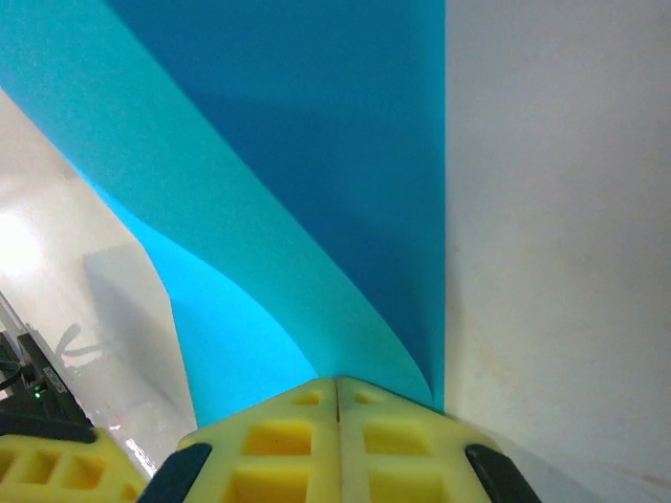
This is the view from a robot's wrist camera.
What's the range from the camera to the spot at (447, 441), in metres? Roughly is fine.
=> 0.06 m.
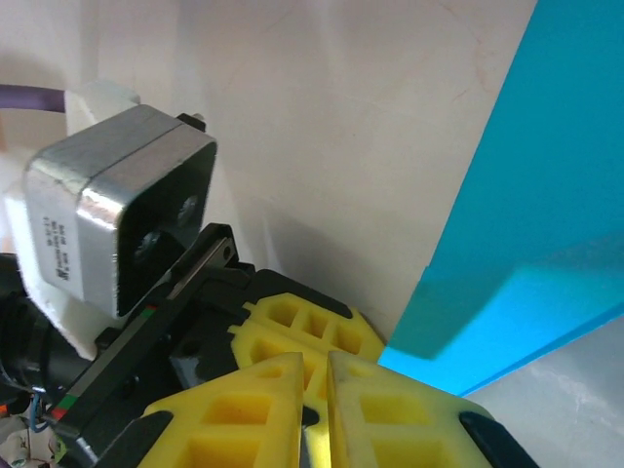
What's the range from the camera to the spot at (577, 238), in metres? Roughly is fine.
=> 0.09 m.
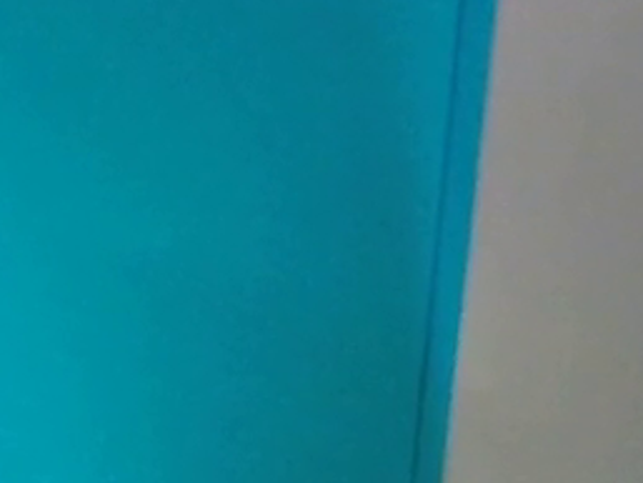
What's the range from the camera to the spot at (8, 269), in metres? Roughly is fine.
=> 0.08 m.
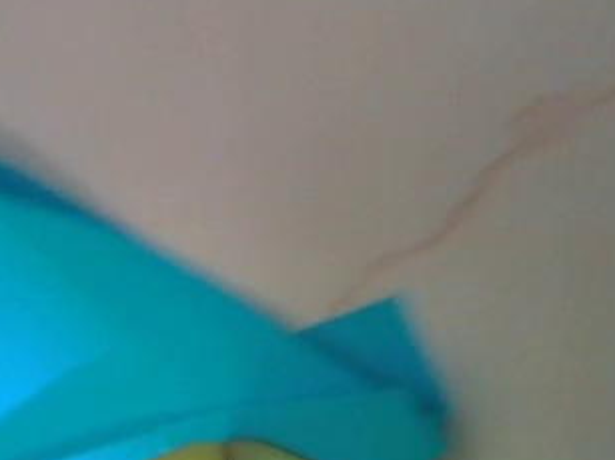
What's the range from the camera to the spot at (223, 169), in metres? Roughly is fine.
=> 0.09 m.
